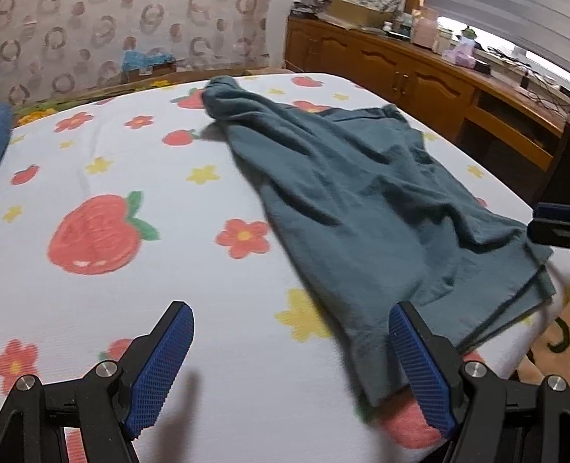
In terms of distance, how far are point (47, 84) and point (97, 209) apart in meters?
1.946

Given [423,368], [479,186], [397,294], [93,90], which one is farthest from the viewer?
[93,90]

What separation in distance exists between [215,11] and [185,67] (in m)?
0.418

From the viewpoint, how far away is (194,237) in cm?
19.1

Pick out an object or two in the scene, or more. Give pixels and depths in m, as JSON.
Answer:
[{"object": "white sheet", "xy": [107, 173], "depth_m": 0.231}, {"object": "pants", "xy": [369, 198], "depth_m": 0.225}]

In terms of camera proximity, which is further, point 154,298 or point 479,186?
point 479,186

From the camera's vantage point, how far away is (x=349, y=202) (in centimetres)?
21.7

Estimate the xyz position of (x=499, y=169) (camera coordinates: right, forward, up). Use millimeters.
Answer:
(1017, 1204, 295)

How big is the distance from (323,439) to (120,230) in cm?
17.2

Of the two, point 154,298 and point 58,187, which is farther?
point 58,187

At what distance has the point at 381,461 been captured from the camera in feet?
0.341

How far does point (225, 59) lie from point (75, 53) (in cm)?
99.6

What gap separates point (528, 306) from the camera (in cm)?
16.3

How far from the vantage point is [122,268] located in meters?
0.166

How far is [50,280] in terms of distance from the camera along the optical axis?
150 millimetres

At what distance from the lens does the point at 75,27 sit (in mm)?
1209

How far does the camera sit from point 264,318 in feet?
0.512

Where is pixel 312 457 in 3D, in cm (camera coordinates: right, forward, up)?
(1.1, 10.5, -9.5)
